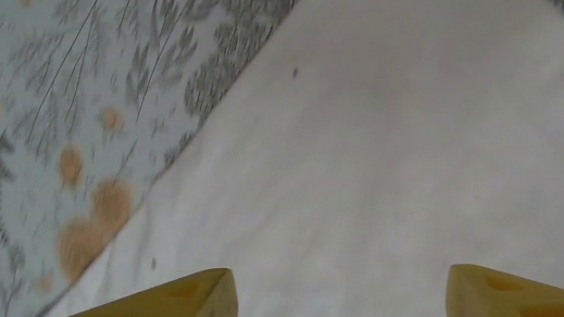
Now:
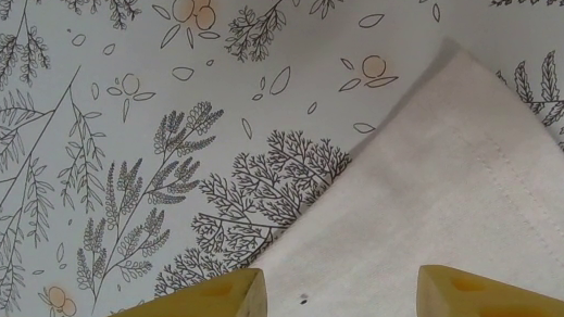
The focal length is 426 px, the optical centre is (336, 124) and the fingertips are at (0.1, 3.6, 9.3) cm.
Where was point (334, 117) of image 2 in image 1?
out of view
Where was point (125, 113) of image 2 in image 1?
out of view
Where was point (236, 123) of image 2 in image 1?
out of view
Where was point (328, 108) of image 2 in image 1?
out of view
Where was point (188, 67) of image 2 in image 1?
out of view
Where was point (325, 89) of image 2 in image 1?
out of view
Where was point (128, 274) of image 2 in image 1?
[164, 85]
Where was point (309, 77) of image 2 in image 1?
out of view
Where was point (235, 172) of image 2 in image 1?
out of view
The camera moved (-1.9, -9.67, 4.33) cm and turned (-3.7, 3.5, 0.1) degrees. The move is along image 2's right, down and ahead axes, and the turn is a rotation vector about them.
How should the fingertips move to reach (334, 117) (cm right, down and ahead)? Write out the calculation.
Match in image 1: out of view, so can't triangulate
Depth ≈ 13.9 cm
Right of the camera = (x - centre x) * depth / focal length = (334 - 336) * 13.9 / 426 = -0.1 cm
Down from the camera = (y - centre y) * depth / focal length = (117 - 124) * 13.9 / 426 = -0.2 cm
Offset = (right, down, depth) - fingertips = (-0.1, -0.2, 13.9) - (0.1, 3.6, 9.3) = (-0.2, -3.8, 4.6) cm
Would the fingertips close on that exact spot? no
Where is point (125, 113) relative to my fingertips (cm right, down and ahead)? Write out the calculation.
Match in image 1: out of view, so can't triangulate
Depth ≈ 16.3 cm
Right of the camera = (x - centre x) * depth / focal length = (125 - 336) * 16.3 / 426 = -8.1 cm
Down from the camera = (y - centre y) * depth / focal length = (113 - 124) * 16.3 / 426 = -0.4 cm
Offset = (right, down, depth) - fingertips = (-8.1, -0.4, 16.3) - (0.1, 3.6, 9.3) = (-8.2, -4.0, 7.0) cm
Would the fingertips close on that exact spot? no
